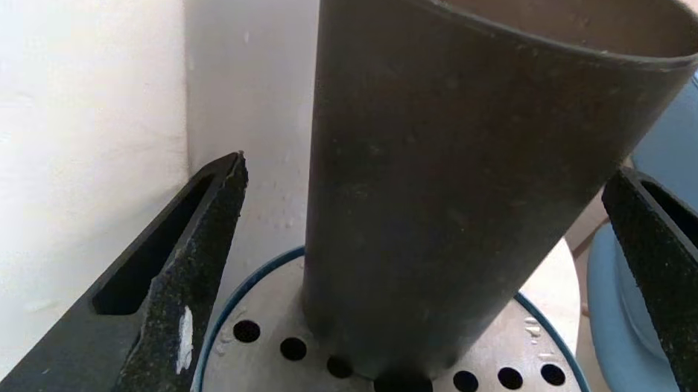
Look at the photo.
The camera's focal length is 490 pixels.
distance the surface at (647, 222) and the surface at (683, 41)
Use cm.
Estimated: 4cm.
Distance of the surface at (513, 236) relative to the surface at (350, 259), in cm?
Looks like 4cm.
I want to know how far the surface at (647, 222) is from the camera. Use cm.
About 10cm from the camera.
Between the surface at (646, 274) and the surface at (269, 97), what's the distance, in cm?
10cm
